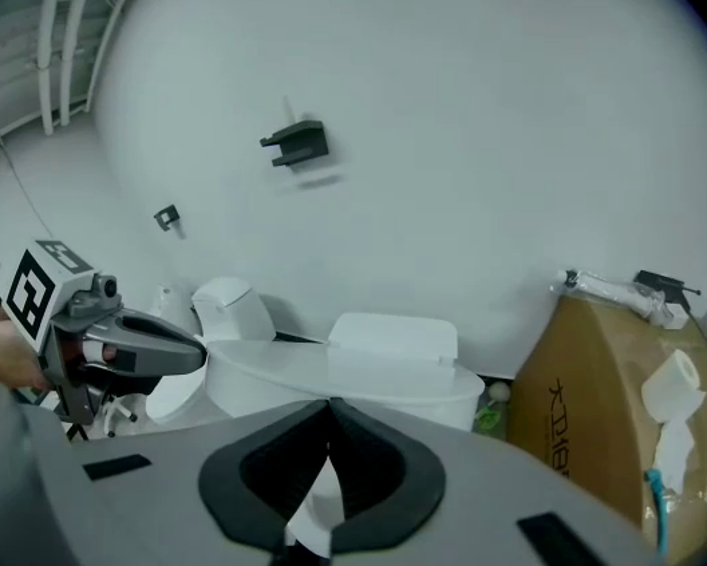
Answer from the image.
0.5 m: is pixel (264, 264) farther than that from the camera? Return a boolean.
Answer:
true
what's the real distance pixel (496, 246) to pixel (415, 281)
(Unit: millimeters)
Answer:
approximately 280 mm
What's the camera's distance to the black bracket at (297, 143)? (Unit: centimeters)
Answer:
approximately 56.2 cm
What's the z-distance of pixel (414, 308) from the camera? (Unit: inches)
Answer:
approximately 30.5 in
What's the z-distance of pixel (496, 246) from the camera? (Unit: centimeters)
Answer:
approximately 53.7 cm
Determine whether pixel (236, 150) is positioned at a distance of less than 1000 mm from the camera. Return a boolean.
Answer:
true
